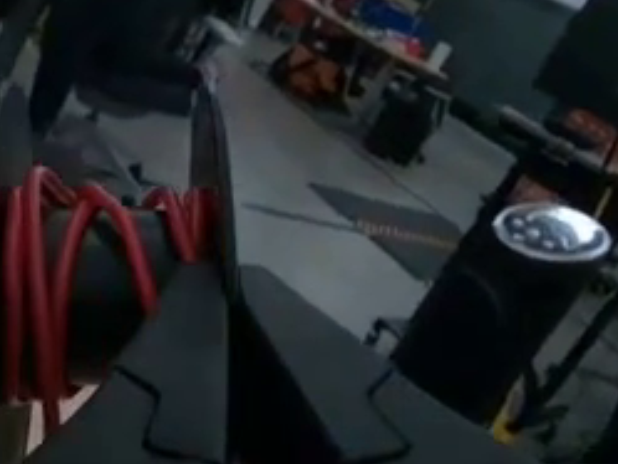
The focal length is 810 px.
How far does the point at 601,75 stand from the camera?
2670 mm

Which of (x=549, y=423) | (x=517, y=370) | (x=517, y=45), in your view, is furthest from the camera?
(x=517, y=45)

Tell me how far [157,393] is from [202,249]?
4.9cm

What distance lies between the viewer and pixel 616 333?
299.3 cm

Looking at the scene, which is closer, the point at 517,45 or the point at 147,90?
the point at 147,90

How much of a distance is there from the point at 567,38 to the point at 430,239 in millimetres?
2280

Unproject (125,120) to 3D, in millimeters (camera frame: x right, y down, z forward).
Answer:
(-872, -525, 3720)

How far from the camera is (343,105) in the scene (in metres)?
5.884

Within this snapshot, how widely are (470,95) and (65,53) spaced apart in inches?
138.06

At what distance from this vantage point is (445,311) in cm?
103.9

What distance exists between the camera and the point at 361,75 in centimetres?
585.7

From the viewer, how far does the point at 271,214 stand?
393.2 centimetres

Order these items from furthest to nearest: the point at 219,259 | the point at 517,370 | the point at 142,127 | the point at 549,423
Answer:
1. the point at 142,127
2. the point at 549,423
3. the point at 517,370
4. the point at 219,259

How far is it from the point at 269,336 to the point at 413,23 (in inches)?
229.46

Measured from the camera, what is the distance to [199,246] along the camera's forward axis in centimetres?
11.6

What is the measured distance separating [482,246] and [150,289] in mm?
923

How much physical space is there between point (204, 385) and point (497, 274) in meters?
0.943

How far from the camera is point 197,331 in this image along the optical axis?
0.082 meters

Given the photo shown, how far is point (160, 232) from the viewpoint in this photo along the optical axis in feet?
0.393

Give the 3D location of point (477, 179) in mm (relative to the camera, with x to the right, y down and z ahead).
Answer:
(1107, -369, 5837)

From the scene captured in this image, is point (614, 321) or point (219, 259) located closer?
point (219, 259)

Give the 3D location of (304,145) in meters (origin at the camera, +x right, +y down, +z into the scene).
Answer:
(-0.055, -0.562, 5.276)

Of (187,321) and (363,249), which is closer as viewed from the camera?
(187,321)
